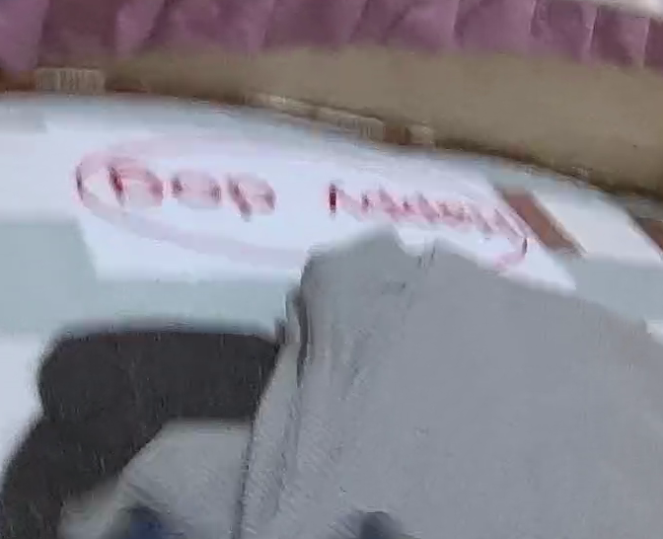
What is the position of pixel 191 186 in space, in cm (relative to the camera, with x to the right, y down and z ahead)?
(-6.2, -3.8, 32.3)

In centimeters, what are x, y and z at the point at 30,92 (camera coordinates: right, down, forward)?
(-14.4, -9.0, 33.1)

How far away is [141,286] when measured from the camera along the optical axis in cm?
25.6

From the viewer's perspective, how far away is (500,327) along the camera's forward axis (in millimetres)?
230

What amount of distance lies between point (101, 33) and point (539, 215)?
303 millimetres

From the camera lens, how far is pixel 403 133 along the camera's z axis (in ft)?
1.595

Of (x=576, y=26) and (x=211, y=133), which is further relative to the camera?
(x=576, y=26)

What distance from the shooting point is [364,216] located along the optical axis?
0.370 m

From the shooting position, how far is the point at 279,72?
1.366ft

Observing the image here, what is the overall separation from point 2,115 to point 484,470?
257 mm

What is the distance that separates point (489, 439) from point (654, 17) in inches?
17.41

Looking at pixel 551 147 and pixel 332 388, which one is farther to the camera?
pixel 551 147

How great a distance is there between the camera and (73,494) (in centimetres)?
17.9

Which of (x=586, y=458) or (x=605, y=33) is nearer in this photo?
(x=586, y=458)

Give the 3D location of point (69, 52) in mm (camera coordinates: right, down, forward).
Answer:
(-129, -113, 346)

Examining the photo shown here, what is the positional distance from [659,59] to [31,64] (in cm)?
45.3

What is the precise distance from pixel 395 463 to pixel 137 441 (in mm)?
78

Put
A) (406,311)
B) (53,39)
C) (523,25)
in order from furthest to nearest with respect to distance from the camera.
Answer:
(523,25) → (53,39) → (406,311)

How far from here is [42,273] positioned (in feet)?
0.787

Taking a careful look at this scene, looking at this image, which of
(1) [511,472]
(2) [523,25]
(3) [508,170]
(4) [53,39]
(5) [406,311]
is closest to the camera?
(1) [511,472]

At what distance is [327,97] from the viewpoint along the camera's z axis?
0.443 meters

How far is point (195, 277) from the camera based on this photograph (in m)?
0.274

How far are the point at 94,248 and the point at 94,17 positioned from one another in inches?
5.74
